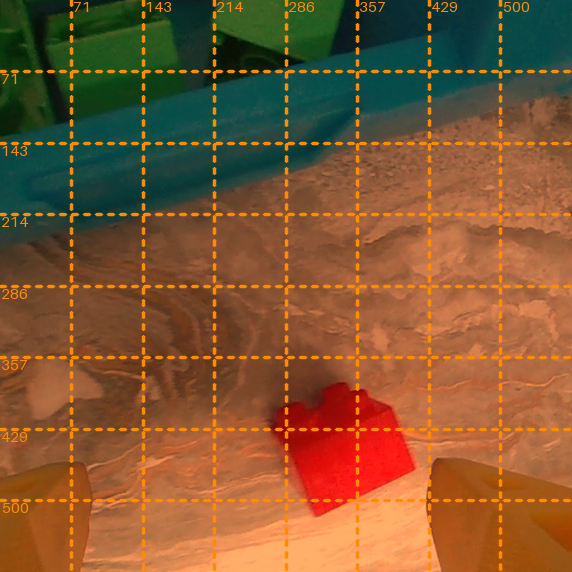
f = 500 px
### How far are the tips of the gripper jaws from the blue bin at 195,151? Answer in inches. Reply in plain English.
The blue bin at 195,151 sits 3 inches from the gripper's fingertips.

